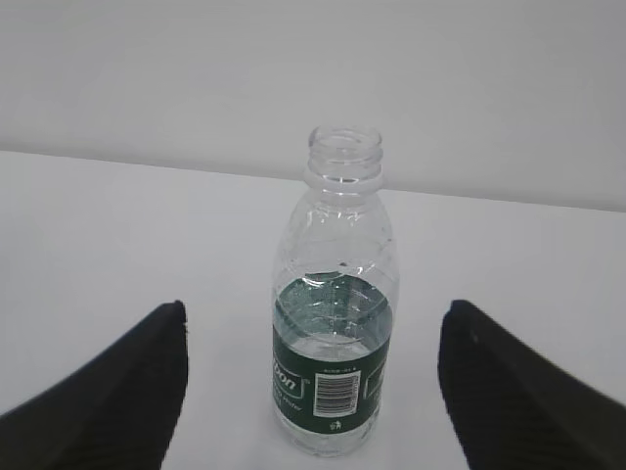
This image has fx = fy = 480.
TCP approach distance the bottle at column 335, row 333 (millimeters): 70
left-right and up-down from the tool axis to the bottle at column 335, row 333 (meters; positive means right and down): 0.012, 0.060
